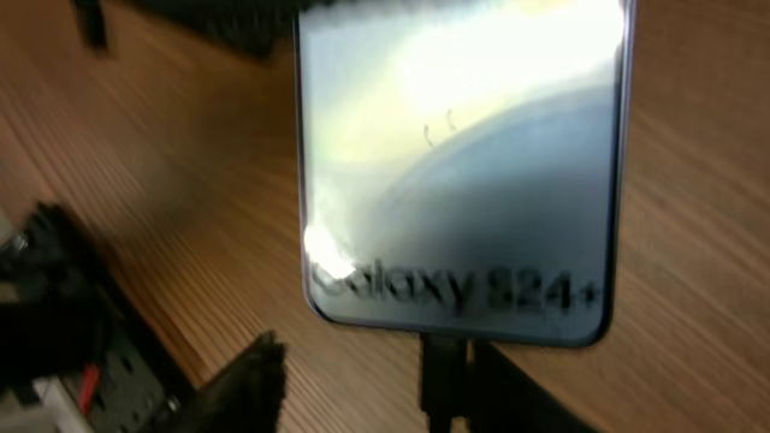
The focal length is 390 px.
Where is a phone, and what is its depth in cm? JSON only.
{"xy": [463, 92], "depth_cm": 8.8}
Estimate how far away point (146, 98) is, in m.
0.380
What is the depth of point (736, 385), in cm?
21.1
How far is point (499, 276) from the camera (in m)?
0.090
